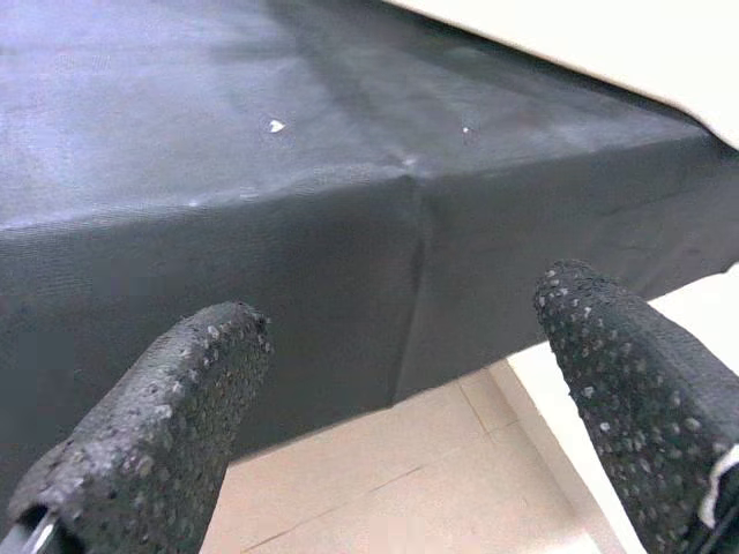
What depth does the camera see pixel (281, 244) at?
Maybe 17.0 cm.
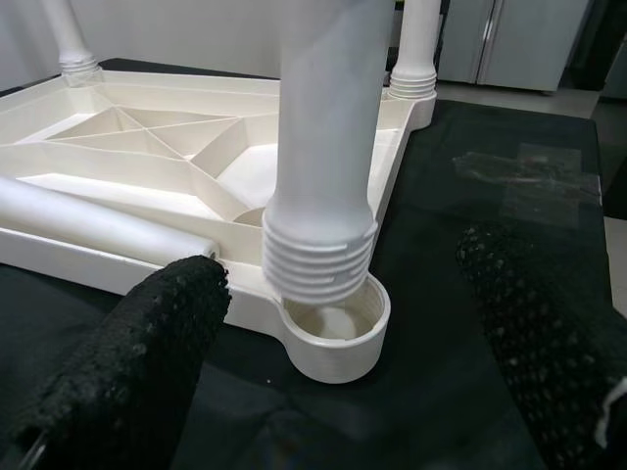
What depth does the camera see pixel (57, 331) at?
Maybe 24.6 cm.
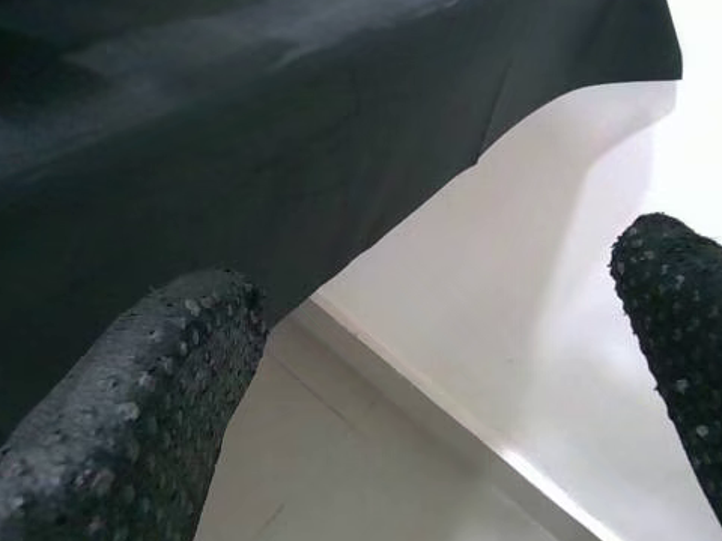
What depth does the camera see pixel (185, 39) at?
Maybe 18.5 cm.
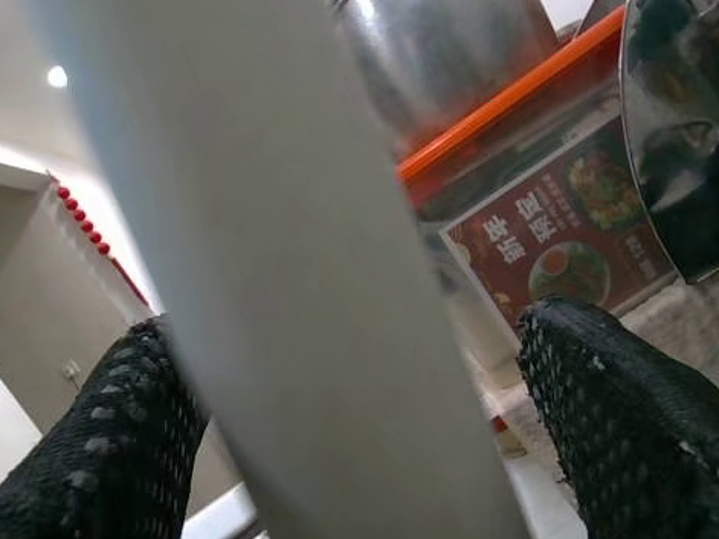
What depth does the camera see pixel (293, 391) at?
Maybe 7.6 cm.
